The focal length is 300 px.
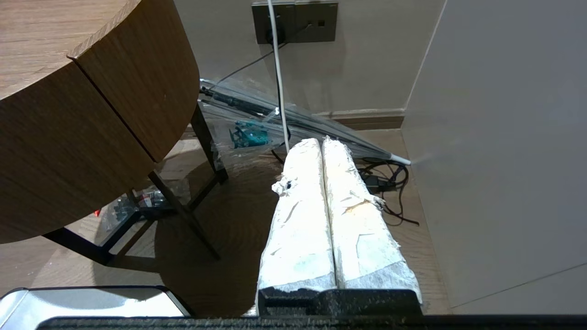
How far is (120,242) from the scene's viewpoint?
0.759 metres

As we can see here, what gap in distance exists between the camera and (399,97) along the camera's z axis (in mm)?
786

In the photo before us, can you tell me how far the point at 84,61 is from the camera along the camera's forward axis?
0.759 ft

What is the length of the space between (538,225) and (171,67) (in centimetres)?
48.7

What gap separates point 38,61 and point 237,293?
24.48 inches

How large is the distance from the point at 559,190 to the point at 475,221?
18.3 cm

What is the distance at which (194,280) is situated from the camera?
0.722 metres

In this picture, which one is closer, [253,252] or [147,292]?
[147,292]

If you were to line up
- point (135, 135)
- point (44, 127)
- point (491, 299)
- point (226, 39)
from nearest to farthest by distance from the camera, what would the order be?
point (44, 127)
point (135, 135)
point (491, 299)
point (226, 39)

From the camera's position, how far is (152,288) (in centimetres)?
43.7

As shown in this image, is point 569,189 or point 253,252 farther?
point 253,252

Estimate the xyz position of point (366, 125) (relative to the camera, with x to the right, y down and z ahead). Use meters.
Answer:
(0.210, -0.119, 0.863)

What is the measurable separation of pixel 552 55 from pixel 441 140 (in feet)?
0.957

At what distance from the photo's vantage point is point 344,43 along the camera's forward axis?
2.112 ft

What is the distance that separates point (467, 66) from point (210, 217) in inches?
26.70

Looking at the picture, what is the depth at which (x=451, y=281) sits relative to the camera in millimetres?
608

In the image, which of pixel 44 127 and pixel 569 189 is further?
pixel 569 189

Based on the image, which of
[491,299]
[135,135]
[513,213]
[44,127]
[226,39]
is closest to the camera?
[44,127]

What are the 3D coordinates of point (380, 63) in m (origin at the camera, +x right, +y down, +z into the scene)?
(0.201, -0.243, 0.688)

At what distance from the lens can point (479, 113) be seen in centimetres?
47.5

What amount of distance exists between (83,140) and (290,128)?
0.565 meters

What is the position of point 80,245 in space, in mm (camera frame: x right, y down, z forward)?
(-469, 173, 635)

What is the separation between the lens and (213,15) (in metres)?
0.605
